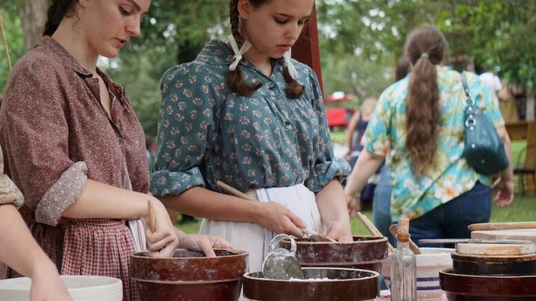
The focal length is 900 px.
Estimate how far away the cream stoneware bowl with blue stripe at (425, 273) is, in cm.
238.7
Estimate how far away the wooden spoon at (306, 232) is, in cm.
251.2
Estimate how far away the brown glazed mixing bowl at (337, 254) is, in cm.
223.8
